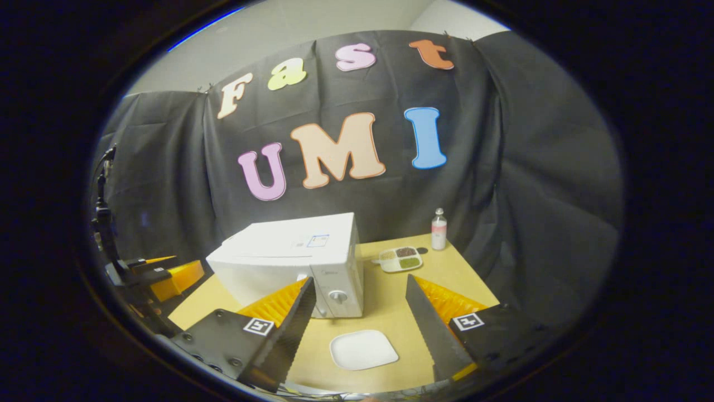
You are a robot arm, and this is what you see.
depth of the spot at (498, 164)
Roughly 0.631m.

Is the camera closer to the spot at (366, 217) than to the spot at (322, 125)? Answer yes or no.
No

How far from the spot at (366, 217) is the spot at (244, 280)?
Best guess: 0.570m.

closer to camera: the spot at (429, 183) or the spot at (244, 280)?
The spot at (244, 280), I think.

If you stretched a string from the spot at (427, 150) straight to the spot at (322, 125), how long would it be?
They're about 0.444m apart.

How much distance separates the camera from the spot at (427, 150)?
Roughly 0.668m.

